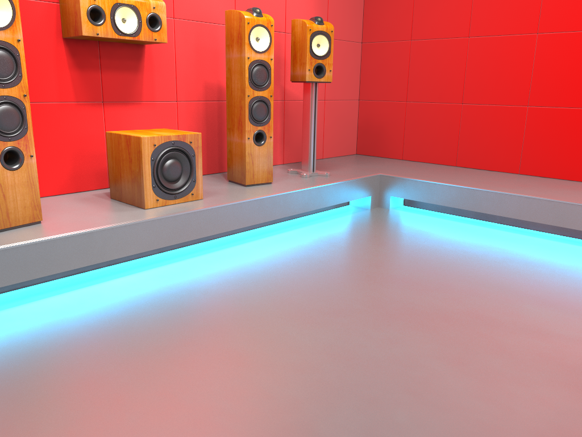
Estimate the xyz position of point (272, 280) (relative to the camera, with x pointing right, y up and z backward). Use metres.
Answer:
(-0.08, -0.28, -2.29)

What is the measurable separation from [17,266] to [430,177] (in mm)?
2661

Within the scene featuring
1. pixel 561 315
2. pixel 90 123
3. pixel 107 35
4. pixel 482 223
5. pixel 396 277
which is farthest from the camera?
pixel 482 223

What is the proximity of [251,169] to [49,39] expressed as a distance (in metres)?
1.29

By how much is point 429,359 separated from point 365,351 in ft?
0.69

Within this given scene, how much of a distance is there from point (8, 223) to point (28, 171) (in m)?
0.23

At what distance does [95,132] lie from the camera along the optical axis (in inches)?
113

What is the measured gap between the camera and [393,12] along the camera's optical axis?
4271mm

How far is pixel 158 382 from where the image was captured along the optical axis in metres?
1.49

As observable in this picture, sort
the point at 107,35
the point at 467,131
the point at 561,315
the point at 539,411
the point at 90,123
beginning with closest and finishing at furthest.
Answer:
the point at 539,411
the point at 561,315
the point at 107,35
the point at 90,123
the point at 467,131

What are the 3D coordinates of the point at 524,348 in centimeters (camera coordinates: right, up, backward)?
(80, -45, -173)

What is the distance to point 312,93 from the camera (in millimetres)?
3434

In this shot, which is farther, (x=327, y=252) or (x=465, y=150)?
(x=465, y=150)

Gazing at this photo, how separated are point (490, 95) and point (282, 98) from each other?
5.22 ft

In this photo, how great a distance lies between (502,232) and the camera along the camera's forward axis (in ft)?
10.3

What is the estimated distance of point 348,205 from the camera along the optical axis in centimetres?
381

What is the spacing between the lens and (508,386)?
1.51m

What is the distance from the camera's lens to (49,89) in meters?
2.65

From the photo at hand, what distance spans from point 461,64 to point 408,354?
297 cm

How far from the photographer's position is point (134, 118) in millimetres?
3041

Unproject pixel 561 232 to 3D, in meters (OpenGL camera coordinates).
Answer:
(1.67, -0.09, -3.10)

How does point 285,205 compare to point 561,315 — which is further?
point 285,205

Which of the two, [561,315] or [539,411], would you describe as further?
[561,315]
